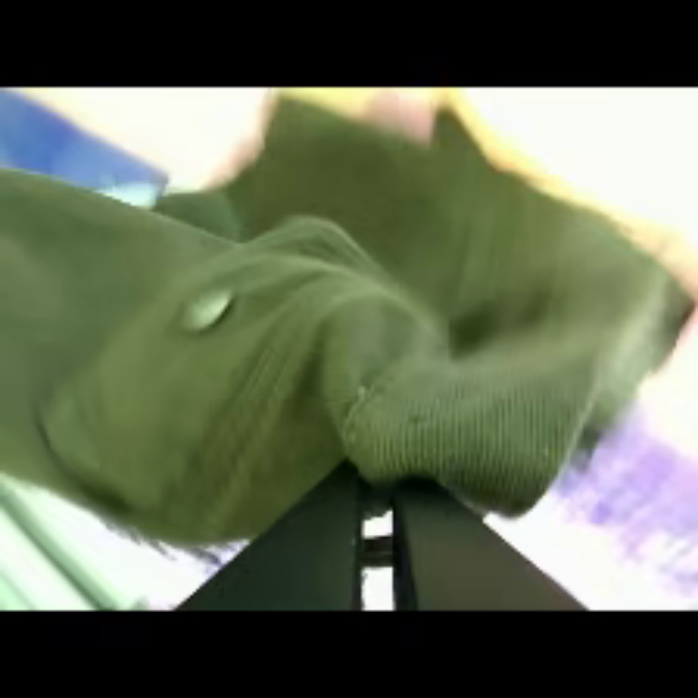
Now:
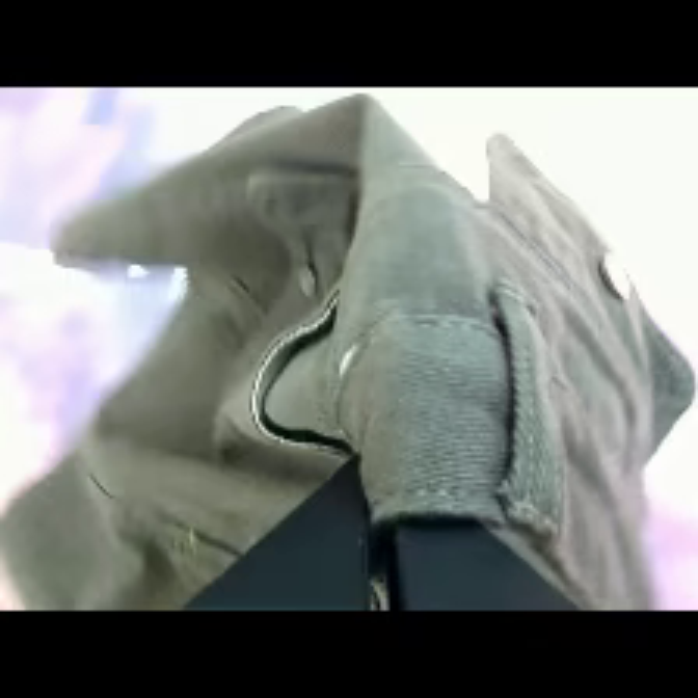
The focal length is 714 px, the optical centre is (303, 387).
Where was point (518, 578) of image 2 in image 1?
on the gripper
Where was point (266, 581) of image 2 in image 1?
on the gripper
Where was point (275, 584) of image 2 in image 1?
on the gripper
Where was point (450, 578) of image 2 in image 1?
on the gripper
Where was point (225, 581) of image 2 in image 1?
on the gripper
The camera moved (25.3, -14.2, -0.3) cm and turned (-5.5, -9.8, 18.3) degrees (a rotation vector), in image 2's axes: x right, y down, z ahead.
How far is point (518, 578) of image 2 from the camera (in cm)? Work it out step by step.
Same point in image 1: it moves with the camera, so can't triangulate
Depth by eye ≈ 10.4 cm
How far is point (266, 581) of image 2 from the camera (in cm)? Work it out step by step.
Same point in image 1: it moves with the camera, so can't triangulate
Depth by eye ≈ 10.5 cm
